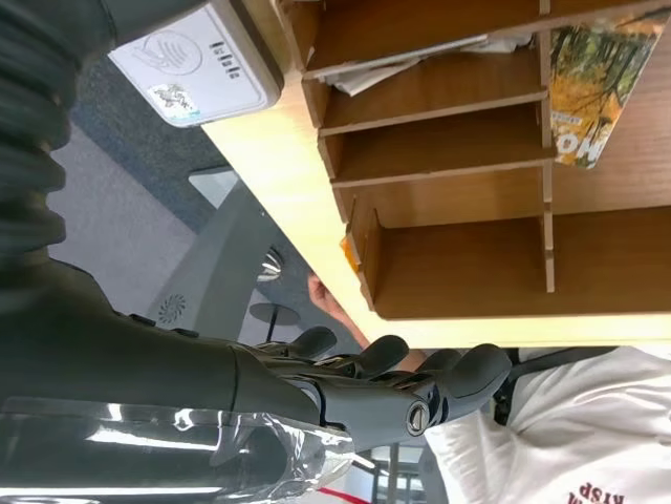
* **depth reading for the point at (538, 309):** 0.222 m
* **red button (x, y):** not in view
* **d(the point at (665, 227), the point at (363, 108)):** 0.168 m
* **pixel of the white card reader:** (198, 64)
